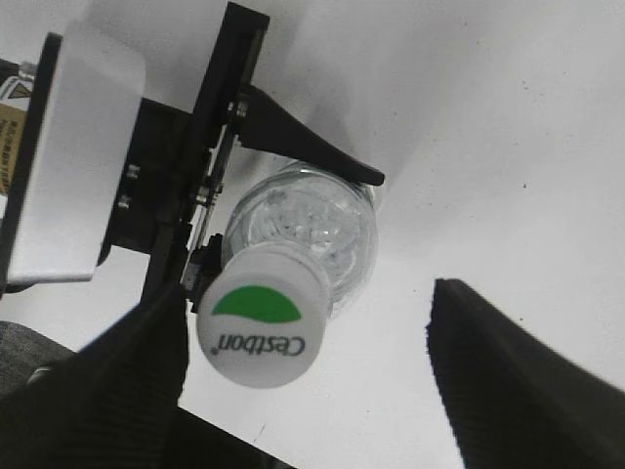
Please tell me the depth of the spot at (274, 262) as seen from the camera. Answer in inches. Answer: 4.6 in.
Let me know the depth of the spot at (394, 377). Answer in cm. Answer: 31.0 cm.
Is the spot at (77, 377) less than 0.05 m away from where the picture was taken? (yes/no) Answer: No.
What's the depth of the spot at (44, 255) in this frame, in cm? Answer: 13.3 cm.
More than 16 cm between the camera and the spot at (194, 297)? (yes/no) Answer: Yes.
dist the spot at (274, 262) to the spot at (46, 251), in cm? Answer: 6.6 cm.
